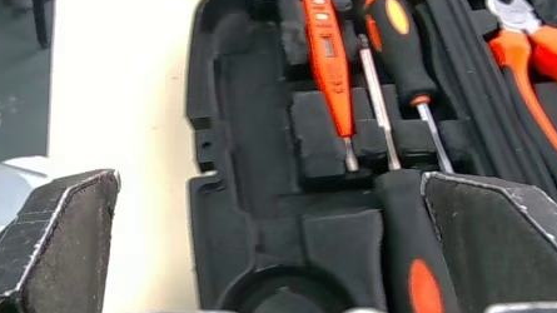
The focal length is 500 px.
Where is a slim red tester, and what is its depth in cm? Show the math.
Location: (324, 49)
Edges: (316, 84), (348, 79)
Apparent size = sqrt((348 - 316)^2 + (84 - 79)^2) = 32 px
True size ≈ 1.7 cm
Depth = focal length * true size / apparent size = 500 * 1.7 / 32 = 26.6 cm
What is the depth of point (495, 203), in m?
0.08
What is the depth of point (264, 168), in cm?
25.8
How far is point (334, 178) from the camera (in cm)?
24.0
